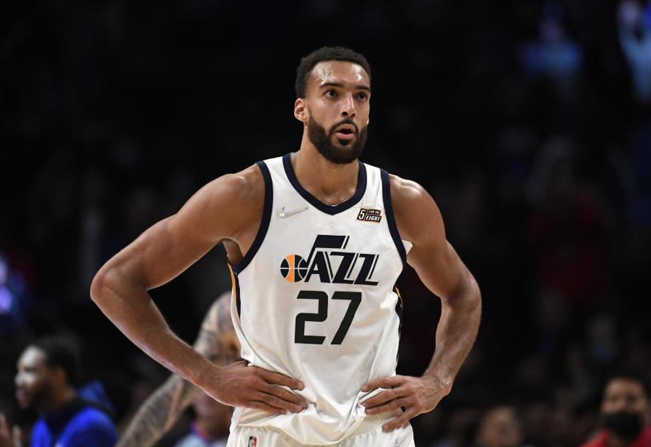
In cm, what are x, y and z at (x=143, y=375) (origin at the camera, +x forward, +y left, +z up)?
(2111, 182, -152)

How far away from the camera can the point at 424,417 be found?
2020cm

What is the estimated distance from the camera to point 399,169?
24.0 metres

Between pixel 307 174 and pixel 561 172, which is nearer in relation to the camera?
pixel 307 174

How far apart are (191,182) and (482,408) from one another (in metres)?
5.59

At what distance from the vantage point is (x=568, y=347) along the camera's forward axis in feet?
71.7

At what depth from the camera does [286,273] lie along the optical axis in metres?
8.81

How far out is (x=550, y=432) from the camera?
757 inches

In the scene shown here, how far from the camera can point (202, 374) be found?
8827 mm

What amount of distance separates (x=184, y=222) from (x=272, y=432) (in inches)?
37.5

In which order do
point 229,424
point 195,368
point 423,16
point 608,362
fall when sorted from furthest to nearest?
point 423,16
point 608,362
point 229,424
point 195,368

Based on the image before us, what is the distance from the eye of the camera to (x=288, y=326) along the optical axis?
8.83m

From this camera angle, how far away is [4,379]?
62.2 ft

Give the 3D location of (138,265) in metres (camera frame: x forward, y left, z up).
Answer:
(8.93, 0.79, -0.18)

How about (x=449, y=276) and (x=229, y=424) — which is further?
(x=229, y=424)

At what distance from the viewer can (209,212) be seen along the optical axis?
8.86m

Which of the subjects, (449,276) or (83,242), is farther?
(83,242)

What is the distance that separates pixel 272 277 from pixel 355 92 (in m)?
0.89

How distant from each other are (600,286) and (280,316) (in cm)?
1437

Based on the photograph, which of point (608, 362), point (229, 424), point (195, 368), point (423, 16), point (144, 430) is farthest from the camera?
point (423, 16)

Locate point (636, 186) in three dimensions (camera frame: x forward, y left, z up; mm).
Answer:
(23765, -3497, 411)

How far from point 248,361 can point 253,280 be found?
1.28ft

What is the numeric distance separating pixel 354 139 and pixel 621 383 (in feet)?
21.7
